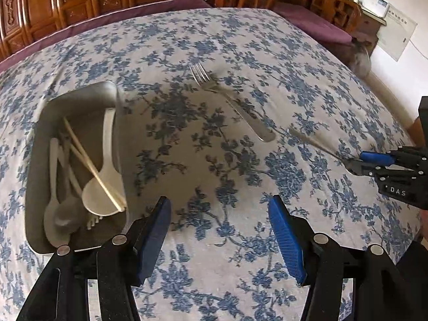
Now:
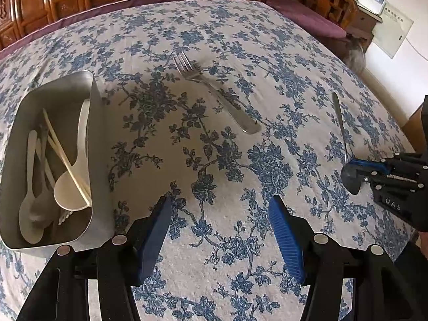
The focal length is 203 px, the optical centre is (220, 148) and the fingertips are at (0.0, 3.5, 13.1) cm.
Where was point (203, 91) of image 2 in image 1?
[221, 101]
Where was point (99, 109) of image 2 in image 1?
[122, 118]
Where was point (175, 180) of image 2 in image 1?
[199, 185]
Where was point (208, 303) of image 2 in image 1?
[231, 298]
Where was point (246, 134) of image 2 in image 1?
[262, 142]
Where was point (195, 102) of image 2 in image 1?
[214, 112]
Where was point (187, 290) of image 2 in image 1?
[212, 286]
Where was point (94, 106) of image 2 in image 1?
[118, 115]
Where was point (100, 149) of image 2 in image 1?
[125, 157]
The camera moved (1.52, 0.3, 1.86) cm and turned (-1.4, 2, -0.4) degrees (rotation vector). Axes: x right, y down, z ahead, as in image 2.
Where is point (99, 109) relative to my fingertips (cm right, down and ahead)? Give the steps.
Match in image 1: (122, 118)
Lens distortion: too large to triangulate
Depth ≈ 21.3 cm
Right of the camera ≈ -14.7 cm
Down from the camera ≈ -4.8 cm
Offset = (right, down, depth) − fingertips = (-14.7, -4.8, 21.3) − (0.0, 3.5, 13.1) = (-14.7, -8.3, 8.2) cm
Between the fingers? no
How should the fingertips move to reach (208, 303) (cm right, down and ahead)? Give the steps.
Match in image 1: (231, 298)
Lens distortion: too large to triangulate
Depth ≈ 13.9 cm
Right of the camera ≈ -1.1 cm
Down from the camera ≈ 13.5 cm
Offset = (right, down, depth) − fingertips = (-1.1, 13.5, 13.9) − (0.0, 3.5, 13.1) = (-1.1, 10.0, 0.8) cm
Between the fingers? no
